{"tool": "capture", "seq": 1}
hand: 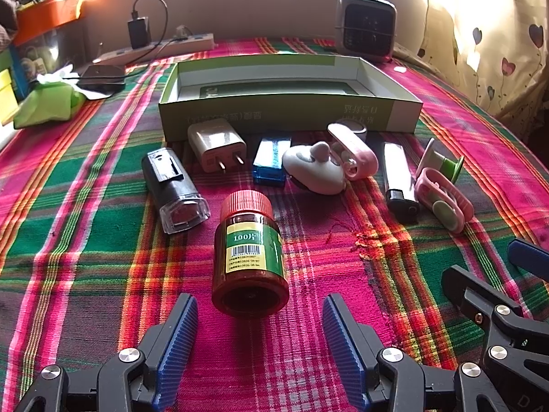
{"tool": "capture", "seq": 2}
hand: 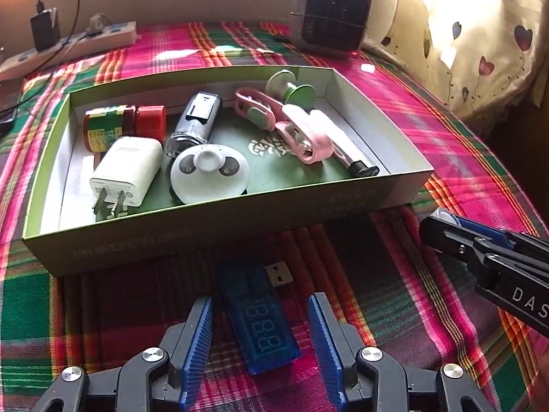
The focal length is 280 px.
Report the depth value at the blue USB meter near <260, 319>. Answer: Somewhere near 11.5 cm.
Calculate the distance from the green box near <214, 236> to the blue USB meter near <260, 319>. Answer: Best guess: 4.7 cm.
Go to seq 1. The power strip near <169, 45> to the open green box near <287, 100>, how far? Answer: Best guess: 40.2 cm.
